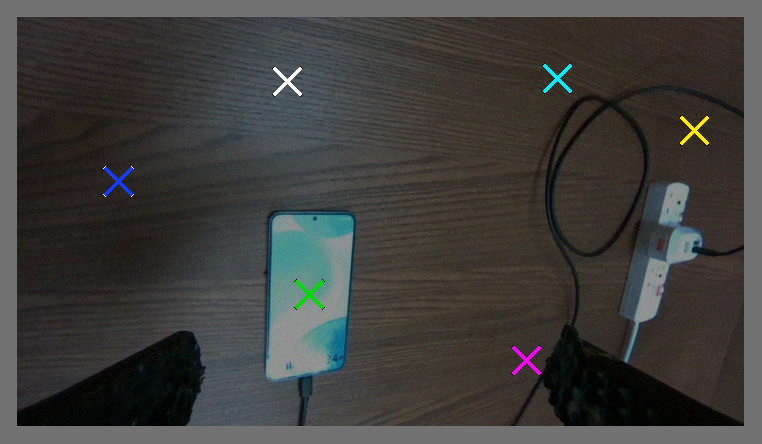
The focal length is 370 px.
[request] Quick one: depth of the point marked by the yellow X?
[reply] Approximately 532 millimetres
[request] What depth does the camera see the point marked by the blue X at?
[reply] Approximately 260 millimetres
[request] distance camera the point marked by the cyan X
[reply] Approximately 403 millimetres
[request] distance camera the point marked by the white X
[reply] Approximately 291 millimetres
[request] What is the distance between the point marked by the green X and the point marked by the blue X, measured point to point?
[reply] Approximately 170 millimetres
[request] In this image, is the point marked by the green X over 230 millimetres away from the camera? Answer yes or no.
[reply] Yes
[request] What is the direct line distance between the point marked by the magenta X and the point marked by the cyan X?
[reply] Approximately 356 millimetres
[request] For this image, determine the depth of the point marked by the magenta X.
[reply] Approximately 494 millimetres
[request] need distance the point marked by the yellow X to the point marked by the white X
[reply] Approximately 583 millimetres
